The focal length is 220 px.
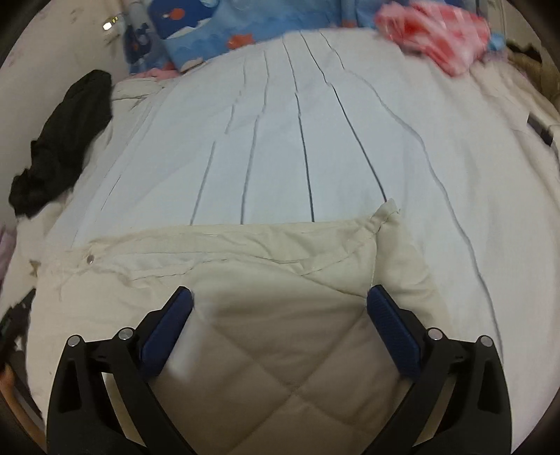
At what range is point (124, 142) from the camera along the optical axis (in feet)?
1.436

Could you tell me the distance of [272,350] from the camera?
114 mm

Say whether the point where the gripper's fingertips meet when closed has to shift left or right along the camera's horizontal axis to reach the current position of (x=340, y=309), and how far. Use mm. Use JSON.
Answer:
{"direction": "right", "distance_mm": 36}

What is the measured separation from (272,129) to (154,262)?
8.10 inches

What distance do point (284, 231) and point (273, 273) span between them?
0.118 feet

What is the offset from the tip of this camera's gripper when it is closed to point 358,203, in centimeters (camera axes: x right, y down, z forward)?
(6.2, -5.6, 3.4)

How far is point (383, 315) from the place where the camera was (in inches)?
3.61

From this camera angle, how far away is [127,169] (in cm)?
34.5

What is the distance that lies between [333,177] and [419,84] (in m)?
0.268

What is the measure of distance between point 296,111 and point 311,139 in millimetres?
75

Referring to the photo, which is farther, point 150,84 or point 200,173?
point 150,84

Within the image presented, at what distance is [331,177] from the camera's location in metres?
0.185

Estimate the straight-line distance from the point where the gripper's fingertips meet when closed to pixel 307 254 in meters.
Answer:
0.032

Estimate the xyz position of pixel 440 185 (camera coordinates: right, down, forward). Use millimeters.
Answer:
(140, -37, 146)

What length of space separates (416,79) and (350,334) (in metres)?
0.394

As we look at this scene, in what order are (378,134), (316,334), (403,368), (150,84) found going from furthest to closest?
1. (150,84)
2. (378,134)
3. (316,334)
4. (403,368)

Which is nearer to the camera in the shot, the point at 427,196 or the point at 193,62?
the point at 427,196

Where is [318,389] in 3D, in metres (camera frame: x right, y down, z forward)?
(0.022, 0.092, 0.095)

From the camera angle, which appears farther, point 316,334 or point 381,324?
point 316,334

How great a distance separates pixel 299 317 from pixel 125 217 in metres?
0.270

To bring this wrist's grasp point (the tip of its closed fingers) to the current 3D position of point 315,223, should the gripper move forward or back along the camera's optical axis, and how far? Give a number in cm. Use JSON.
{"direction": "forward", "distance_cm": 3.2}

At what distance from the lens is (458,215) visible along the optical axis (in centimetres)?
12.7

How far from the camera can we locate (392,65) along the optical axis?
0.278 m

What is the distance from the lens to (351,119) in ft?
0.728

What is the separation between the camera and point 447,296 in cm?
10.2

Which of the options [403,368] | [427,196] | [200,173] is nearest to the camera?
[403,368]

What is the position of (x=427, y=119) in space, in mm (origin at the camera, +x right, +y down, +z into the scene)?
(184, -134, 194)
